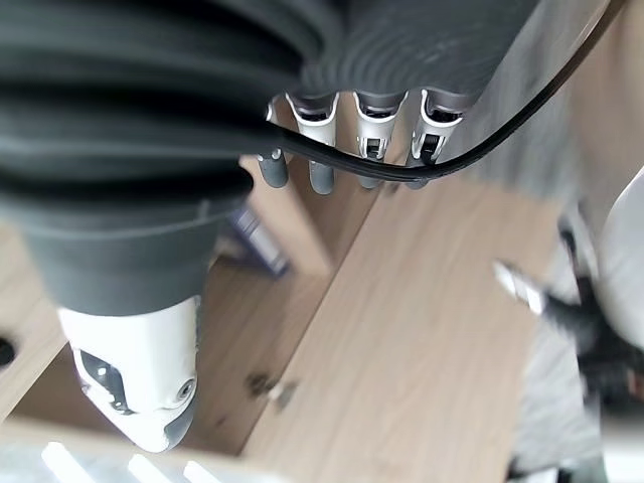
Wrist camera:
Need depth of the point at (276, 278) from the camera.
72.2 centimetres.

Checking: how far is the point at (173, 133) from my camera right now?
5.3 centimetres.

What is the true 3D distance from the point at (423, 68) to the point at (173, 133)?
5.5 centimetres.

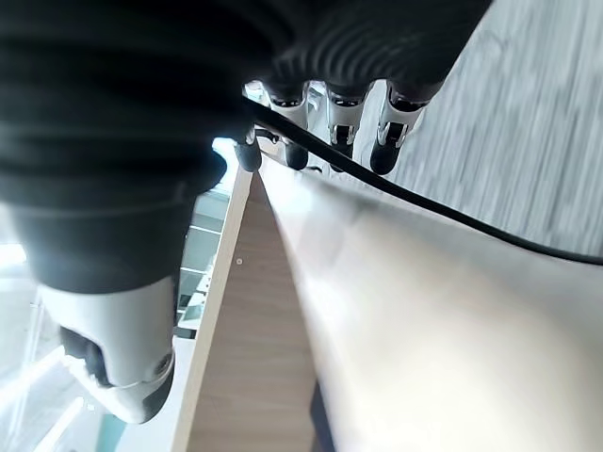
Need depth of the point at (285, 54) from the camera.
6.1 centimetres.

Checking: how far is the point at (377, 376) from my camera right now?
12.9 centimetres.

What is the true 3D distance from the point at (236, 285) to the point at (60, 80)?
33.8 centimetres.

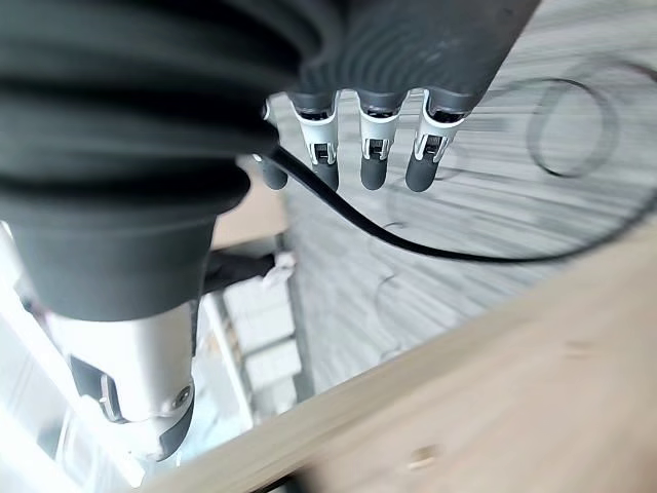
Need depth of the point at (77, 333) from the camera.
9.8 centimetres.

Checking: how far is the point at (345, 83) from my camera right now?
6.8 centimetres.

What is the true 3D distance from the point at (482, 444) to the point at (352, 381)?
8.8 centimetres.

